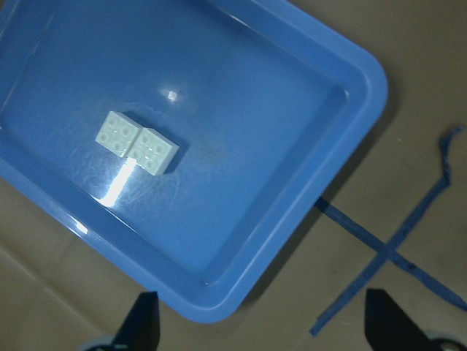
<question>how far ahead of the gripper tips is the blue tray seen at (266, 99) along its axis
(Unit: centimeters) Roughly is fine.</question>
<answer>15 centimeters</answer>
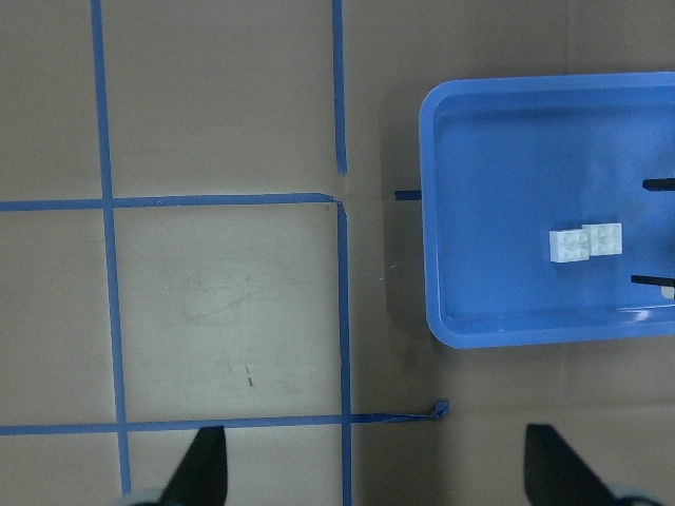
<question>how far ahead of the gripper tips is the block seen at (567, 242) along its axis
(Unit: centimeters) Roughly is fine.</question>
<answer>35 centimeters</answer>
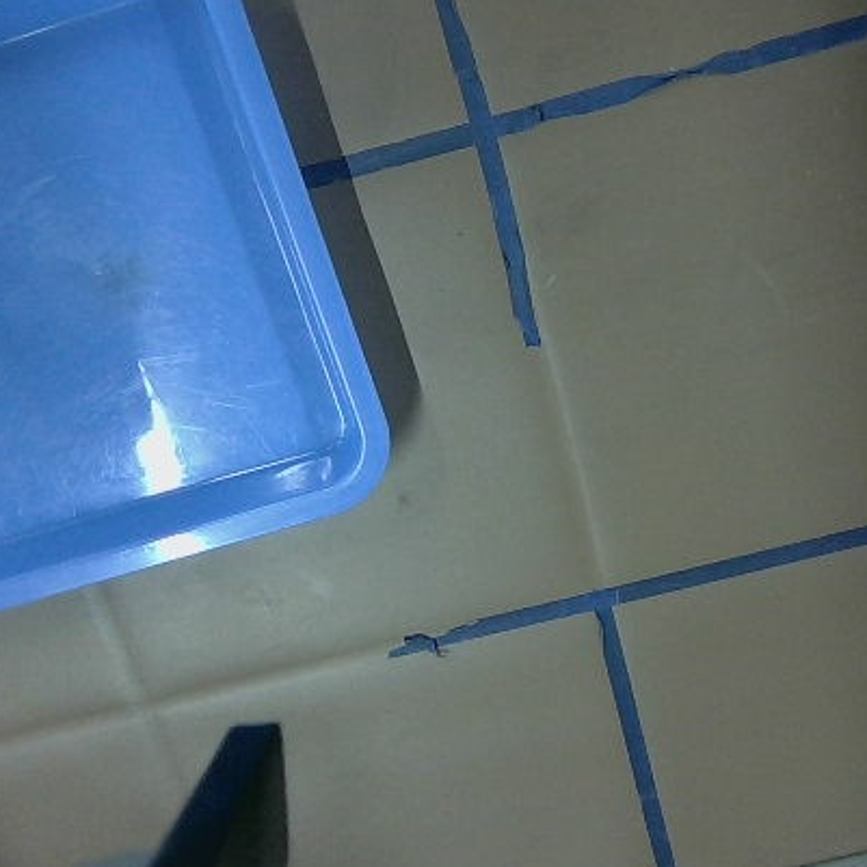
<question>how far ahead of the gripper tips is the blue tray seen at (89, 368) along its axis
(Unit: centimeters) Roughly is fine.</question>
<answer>32 centimeters</answer>
